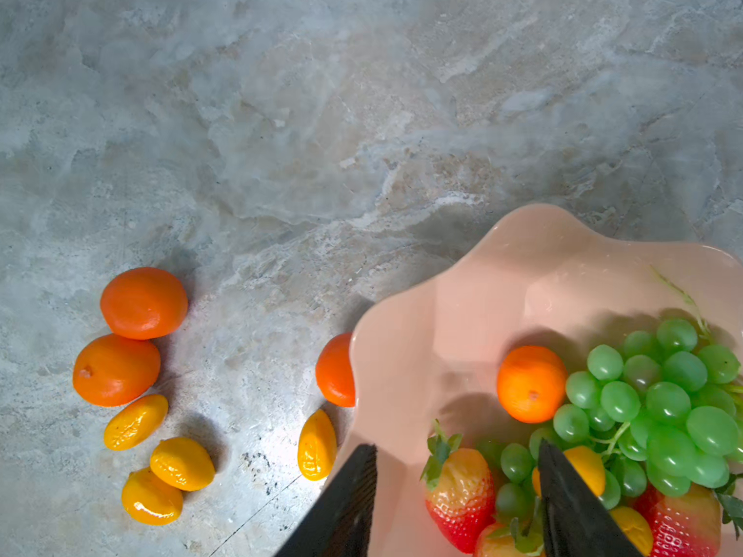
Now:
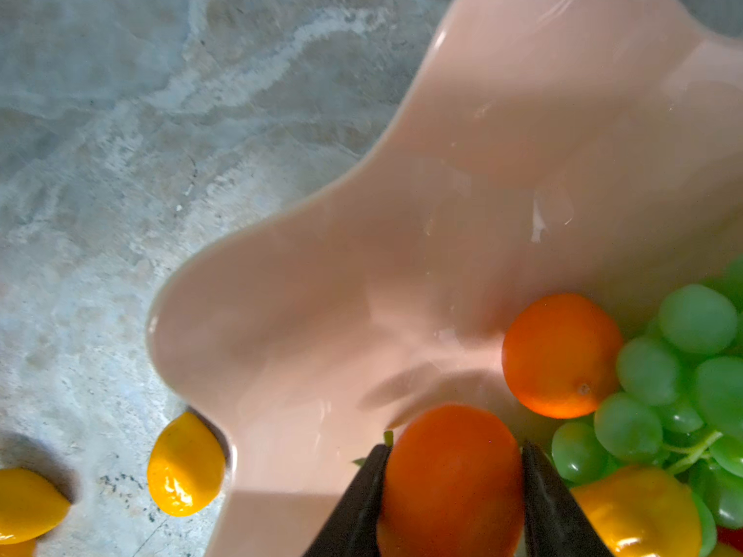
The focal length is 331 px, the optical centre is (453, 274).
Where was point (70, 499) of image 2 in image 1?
[216, 468]
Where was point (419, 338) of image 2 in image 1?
[485, 373]
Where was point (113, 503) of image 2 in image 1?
[244, 476]
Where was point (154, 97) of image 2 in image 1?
[353, 221]
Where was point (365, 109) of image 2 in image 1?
[466, 241]
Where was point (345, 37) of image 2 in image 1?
[461, 205]
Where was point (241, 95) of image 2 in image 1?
[400, 226]
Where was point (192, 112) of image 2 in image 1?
[372, 231]
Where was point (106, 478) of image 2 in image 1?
[246, 455]
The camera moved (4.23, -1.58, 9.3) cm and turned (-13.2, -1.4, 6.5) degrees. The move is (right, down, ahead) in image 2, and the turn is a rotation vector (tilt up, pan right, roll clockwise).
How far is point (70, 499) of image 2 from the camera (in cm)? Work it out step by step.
In image 1: (216, 468)
Lens distortion: small, but non-square pixels can throw off triangulation
Estimated depth ≈ 16.1 cm
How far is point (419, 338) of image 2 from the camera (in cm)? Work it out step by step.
In image 1: (485, 373)
Lens distortion: small
Corrected for the turn = (485, 373) rotated by (13.2, 1.4, -6.5) degrees = (498, 290)
Disparity in x = 498 - 419 = 79 px
Pixels from centre = 498 - 453 = 45 px
Depth = (focal length × move right - pixels from centre × move ahead) / disparity = (331 × 4.23 - 45 × 9.3) / 79 = (1400.13 - 418.5) / 79 = 981.63 / 79 = 12.4 cm
